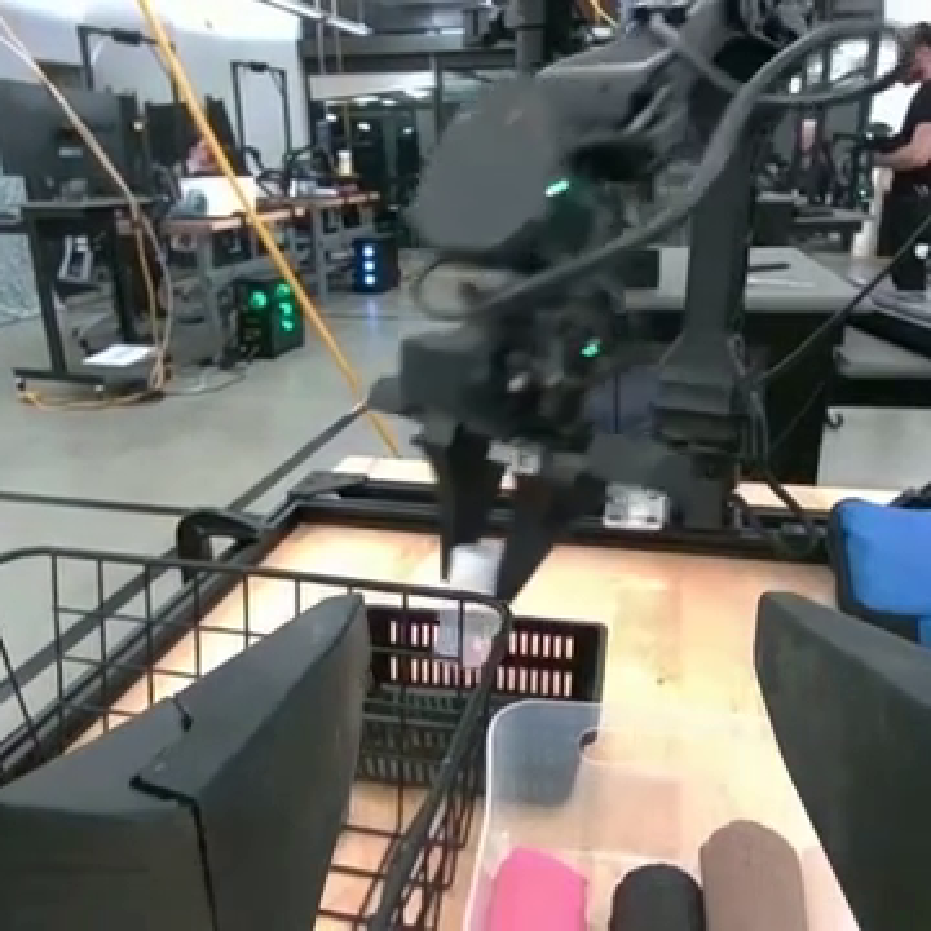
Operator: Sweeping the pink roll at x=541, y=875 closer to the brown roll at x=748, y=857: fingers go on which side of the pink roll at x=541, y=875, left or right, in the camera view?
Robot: left
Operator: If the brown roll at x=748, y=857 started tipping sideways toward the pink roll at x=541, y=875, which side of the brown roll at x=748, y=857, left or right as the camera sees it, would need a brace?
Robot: left
